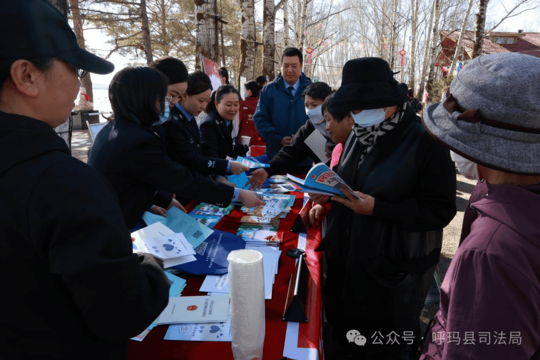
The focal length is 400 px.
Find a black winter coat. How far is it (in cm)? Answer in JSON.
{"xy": [390, 231], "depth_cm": 170.1}
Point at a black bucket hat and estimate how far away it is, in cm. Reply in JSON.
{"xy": [367, 86], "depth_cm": 165.3}
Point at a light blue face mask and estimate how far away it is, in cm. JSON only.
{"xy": [369, 117], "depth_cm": 169.4}
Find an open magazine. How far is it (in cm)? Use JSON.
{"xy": [322, 182], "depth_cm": 161.0}
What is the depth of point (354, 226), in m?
1.769
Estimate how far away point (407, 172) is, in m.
1.640
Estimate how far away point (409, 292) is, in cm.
172.3
